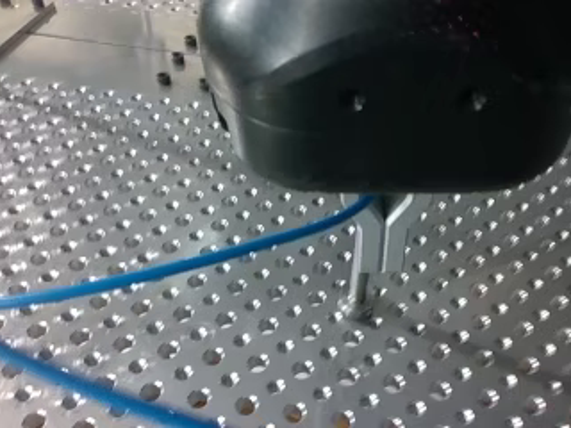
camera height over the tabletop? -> 21.2 centimeters
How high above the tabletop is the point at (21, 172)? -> 0.0 centimeters
